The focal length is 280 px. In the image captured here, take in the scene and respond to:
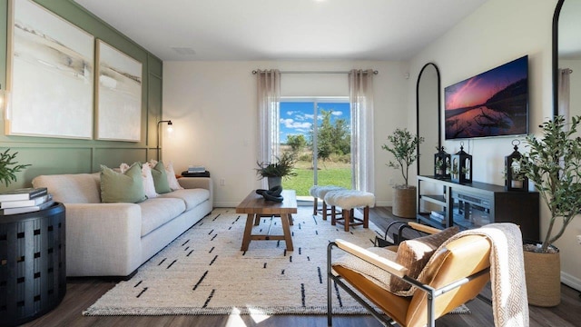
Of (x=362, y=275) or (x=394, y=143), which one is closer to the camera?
(x=362, y=275)

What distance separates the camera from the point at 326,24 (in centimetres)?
365

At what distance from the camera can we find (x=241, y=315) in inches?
70.5

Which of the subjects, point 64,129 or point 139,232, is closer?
point 139,232

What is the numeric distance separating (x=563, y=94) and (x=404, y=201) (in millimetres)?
2480

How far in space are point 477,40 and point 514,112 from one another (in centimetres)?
113

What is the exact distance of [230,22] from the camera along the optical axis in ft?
11.9

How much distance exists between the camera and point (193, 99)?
5180 mm

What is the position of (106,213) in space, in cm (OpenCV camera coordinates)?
(-146, 39, 220)

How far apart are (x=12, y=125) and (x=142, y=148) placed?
2.15m

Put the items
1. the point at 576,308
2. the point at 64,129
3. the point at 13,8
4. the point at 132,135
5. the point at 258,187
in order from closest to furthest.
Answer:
the point at 576,308 < the point at 13,8 < the point at 64,129 < the point at 132,135 < the point at 258,187

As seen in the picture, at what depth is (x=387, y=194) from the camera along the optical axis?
5188mm

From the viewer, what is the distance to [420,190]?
4301 millimetres

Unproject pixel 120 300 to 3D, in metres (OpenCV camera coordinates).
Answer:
(-1.19, 0.96, 1.95)

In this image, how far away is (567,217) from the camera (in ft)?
6.14

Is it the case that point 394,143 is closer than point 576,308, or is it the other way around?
point 576,308

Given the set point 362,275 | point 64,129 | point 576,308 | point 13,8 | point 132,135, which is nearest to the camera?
point 362,275

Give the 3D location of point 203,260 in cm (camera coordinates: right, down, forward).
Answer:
(-83, 92, 266)

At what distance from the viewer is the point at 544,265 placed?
188cm

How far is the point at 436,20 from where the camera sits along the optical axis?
3.56 meters

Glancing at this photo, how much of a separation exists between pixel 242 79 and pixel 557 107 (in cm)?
434

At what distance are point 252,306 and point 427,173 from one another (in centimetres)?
368

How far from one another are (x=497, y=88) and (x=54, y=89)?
4.59 m
